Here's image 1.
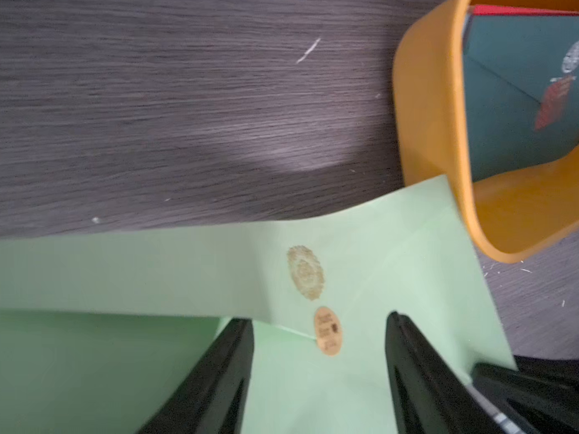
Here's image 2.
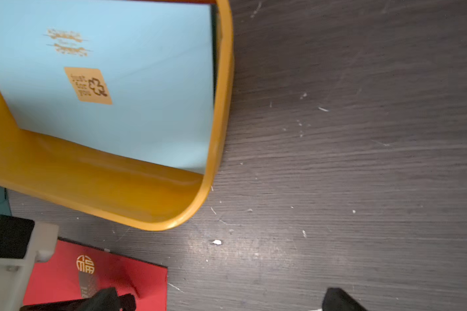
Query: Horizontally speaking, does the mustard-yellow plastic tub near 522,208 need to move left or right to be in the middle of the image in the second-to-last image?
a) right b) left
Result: b) left
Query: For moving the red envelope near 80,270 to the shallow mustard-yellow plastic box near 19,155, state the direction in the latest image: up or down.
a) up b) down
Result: a) up
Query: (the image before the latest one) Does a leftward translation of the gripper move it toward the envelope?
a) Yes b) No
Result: b) No
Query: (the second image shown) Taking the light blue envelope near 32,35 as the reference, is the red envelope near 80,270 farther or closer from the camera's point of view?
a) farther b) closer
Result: a) farther
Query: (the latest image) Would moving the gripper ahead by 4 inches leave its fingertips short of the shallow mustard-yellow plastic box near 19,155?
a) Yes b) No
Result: a) Yes
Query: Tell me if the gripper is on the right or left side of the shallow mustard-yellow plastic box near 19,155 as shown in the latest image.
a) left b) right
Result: b) right
